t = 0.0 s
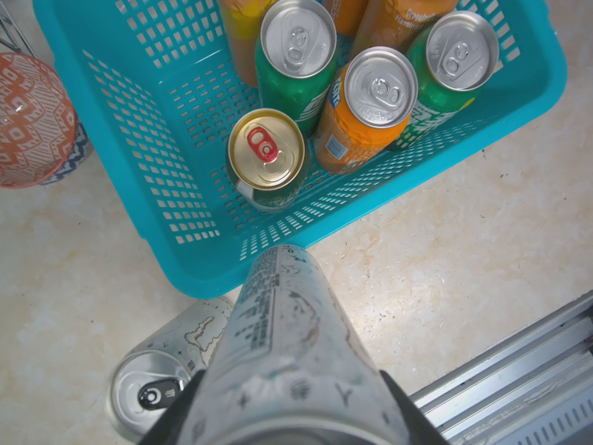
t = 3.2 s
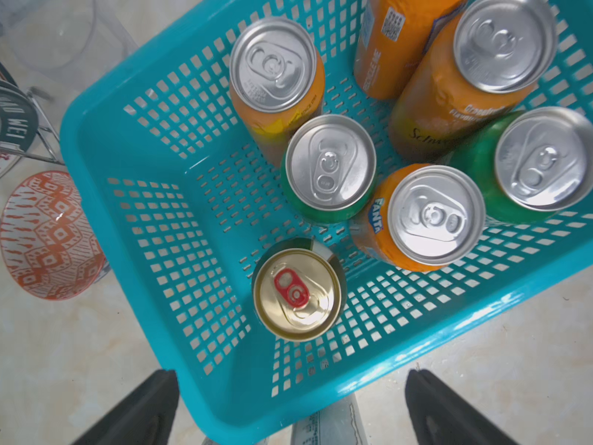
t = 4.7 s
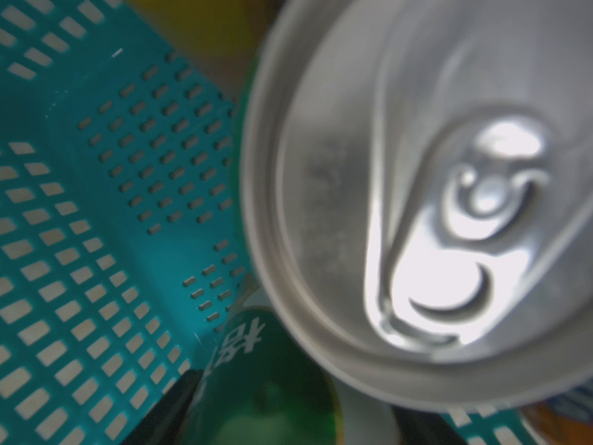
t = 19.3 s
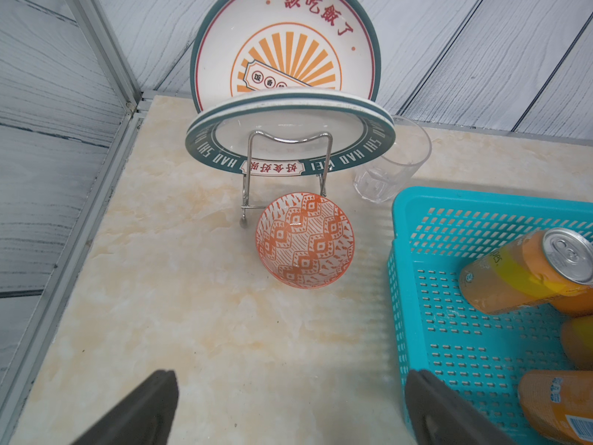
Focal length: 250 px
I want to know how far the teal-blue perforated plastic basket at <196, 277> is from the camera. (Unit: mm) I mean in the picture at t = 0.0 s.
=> 183 mm
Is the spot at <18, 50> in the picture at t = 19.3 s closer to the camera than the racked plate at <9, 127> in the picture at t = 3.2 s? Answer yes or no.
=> no
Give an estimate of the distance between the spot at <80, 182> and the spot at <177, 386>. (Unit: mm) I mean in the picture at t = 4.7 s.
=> 120 mm
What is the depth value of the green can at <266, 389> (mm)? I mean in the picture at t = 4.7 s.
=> 59 mm
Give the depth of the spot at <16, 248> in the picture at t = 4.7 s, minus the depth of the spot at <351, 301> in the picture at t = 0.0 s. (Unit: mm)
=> -196 mm
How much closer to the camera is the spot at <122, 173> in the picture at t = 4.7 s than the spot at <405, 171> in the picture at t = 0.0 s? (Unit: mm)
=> 66 mm
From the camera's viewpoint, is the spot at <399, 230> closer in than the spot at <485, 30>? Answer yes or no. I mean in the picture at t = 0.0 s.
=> no
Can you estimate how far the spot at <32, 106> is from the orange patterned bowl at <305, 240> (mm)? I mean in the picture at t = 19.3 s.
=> 368 mm
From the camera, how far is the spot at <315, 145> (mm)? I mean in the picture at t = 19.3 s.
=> 285 mm
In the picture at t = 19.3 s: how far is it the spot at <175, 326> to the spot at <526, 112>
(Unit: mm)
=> 672 mm
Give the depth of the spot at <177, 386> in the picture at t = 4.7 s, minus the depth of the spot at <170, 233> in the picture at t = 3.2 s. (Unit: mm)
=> -143 mm
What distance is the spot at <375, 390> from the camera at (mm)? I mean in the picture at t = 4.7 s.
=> 37 mm
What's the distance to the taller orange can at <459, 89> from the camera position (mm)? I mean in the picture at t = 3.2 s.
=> 156 mm
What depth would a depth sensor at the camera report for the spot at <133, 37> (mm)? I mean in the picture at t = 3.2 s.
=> 285 mm
